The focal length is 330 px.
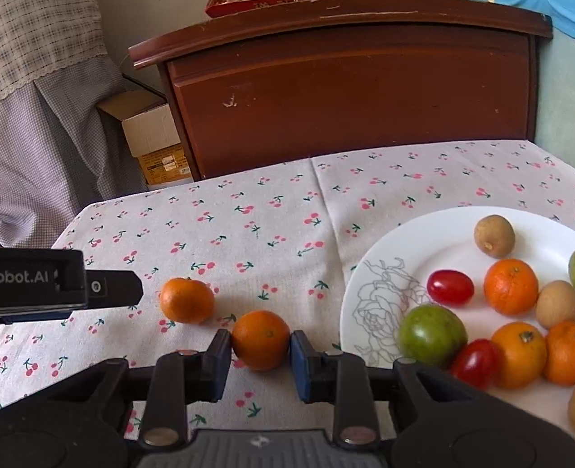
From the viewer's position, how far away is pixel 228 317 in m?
0.194

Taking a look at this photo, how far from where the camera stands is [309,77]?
32.8 centimetres

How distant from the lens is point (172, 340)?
18.4 centimetres

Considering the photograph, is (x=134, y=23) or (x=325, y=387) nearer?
(x=325, y=387)

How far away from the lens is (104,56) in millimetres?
525

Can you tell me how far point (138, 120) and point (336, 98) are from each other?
0.325 meters

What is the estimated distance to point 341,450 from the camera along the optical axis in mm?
52

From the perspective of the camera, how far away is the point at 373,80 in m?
0.325

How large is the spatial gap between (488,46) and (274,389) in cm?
39.8

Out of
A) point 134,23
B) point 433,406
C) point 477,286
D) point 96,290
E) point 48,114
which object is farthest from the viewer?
point 134,23

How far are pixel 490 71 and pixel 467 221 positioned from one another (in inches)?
9.03

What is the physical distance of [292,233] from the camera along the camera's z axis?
252 millimetres

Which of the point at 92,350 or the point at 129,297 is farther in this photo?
the point at 92,350

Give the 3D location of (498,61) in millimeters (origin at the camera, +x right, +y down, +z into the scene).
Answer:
(248, -202, 295)

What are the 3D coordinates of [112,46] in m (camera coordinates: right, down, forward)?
(-0.407, -0.464, 0.639)

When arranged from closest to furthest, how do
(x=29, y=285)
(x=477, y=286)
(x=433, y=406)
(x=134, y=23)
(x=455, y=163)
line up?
(x=433, y=406), (x=29, y=285), (x=477, y=286), (x=455, y=163), (x=134, y=23)

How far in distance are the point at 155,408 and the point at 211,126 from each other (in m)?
0.349

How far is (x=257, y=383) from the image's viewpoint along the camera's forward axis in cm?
15.4

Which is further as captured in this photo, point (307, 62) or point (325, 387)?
point (307, 62)

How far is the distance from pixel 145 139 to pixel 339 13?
363mm

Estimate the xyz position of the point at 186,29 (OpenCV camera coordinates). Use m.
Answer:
(-0.097, -0.211, 0.286)

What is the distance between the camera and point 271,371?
159mm

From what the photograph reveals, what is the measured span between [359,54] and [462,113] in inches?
5.43
